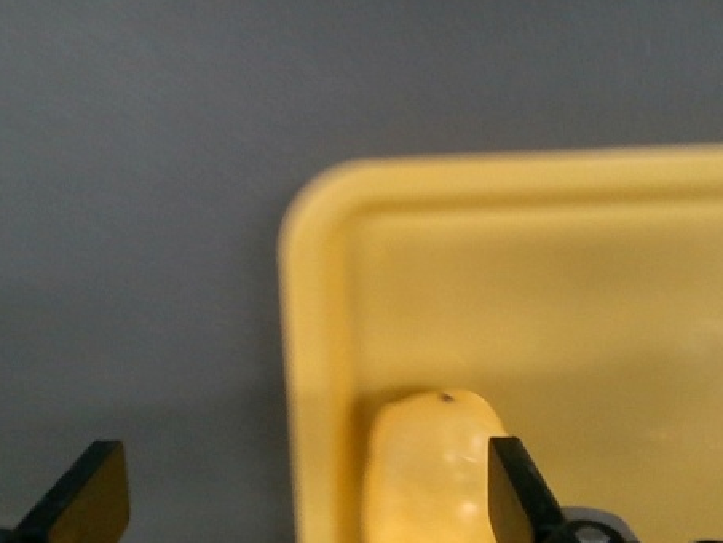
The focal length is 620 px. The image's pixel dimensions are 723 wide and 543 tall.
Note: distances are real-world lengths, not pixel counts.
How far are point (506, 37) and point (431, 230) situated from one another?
0.09 meters

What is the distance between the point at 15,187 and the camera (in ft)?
0.85

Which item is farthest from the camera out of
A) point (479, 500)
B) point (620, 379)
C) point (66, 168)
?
point (620, 379)

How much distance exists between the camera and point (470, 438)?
240mm

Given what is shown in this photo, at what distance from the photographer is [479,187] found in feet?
0.81

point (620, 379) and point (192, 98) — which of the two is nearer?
point (192, 98)

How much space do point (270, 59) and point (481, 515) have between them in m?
0.20

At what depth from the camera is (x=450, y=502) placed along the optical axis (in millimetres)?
239

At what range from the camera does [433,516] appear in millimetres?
241

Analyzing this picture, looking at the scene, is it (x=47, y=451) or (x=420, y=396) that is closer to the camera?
(x=420, y=396)

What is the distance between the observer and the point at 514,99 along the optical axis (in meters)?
0.26

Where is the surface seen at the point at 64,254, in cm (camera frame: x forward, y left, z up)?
(26.6, 13.0, 0.7)

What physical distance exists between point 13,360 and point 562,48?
275mm

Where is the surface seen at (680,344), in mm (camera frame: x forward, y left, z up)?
(278, -142, -32)

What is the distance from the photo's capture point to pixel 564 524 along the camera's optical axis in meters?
0.12

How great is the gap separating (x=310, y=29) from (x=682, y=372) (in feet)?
0.73

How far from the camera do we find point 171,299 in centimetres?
27.2

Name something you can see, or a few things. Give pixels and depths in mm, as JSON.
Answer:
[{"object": "potato", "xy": [430, 497], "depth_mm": 241}]
